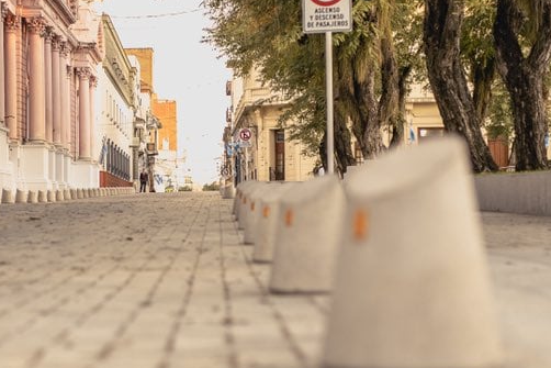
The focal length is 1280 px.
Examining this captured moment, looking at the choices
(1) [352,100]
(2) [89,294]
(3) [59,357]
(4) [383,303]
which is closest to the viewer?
(4) [383,303]

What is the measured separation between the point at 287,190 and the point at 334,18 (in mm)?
5534

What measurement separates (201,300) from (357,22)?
19.5 m

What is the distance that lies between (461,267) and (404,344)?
31 centimetres

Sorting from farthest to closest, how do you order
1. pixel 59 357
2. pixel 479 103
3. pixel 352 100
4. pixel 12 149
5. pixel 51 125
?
pixel 51 125 → pixel 12 149 → pixel 479 103 → pixel 352 100 → pixel 59 357

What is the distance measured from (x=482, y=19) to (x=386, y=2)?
6607 mm

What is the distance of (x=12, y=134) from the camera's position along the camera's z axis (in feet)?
181

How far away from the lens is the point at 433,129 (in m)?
80.4

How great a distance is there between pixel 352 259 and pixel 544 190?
14522 millimetres

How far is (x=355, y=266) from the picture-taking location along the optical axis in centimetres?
423

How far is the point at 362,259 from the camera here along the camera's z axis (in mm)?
4215

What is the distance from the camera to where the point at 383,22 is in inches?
1058

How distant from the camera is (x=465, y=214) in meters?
4.27

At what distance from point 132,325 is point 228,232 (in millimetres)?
9424

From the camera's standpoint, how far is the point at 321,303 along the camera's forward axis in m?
6.73

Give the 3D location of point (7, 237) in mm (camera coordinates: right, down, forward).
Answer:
(-3102, 626, 14607)

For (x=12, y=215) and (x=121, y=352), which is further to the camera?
(x=12, y=215)

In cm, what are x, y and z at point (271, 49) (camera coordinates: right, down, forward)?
(-9, -319, 3042)

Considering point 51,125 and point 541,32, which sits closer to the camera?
point 541,32

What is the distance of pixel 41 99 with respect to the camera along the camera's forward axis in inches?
2441

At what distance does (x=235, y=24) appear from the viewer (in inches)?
1187

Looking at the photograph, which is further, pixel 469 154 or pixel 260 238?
pixel 469 154

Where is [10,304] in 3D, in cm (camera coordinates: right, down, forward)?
(-145, 66, 694)
